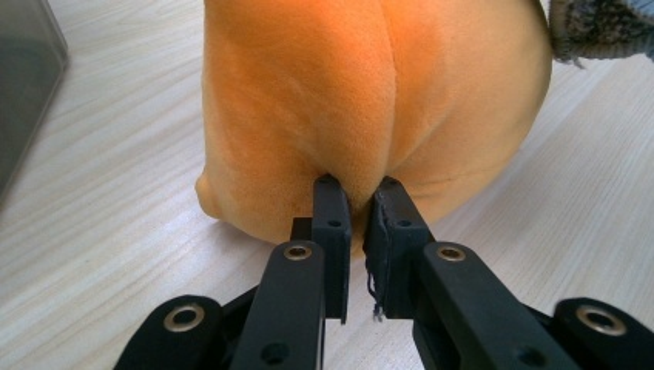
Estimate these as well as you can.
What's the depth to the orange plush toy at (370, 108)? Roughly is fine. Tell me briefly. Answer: The depth of the orange plush toy at (370, 108) is 8 cm.
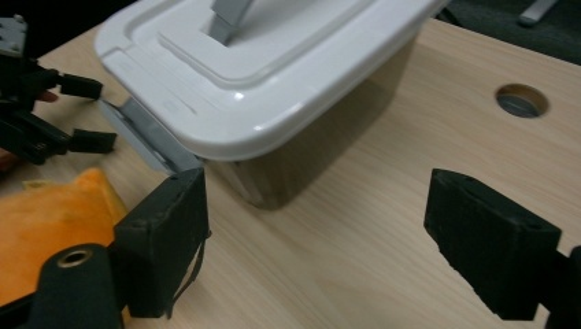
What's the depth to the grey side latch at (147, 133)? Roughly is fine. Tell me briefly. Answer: The depth of the grey side latch at (147, 133) is 31 cm.
